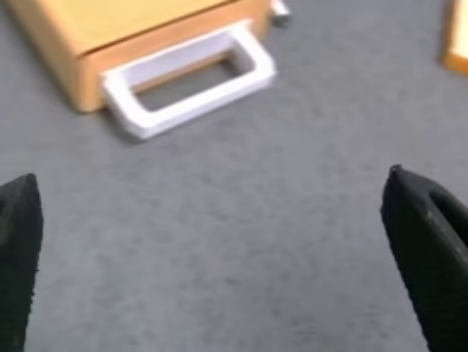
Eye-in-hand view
The image puts the white handle at <234, 40> at a depth of 50.0 centimeters.
The real width of the white handle at <234, 40> is roughly 6.5 centimeters.
